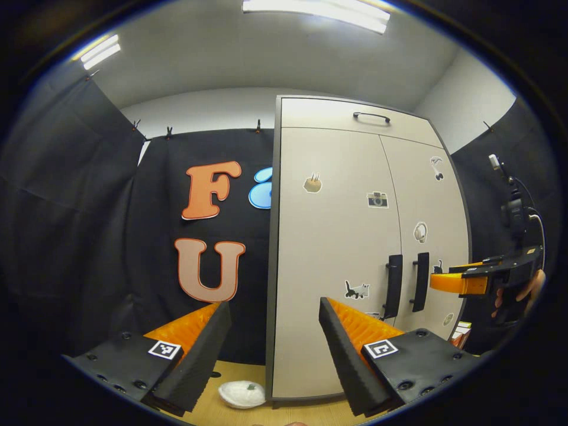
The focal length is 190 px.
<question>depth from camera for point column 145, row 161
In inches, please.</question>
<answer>29.5 inches</answer>
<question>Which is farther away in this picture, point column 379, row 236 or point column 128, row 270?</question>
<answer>Point column 128, row 270</answer>
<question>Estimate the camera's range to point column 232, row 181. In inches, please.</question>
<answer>31.7 inches</answer>
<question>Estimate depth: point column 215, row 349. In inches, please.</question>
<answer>3.4 inches</answer>
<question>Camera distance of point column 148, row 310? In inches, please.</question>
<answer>22.3 inches</answer>
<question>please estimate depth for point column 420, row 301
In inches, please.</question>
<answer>10.4 inches</answer>
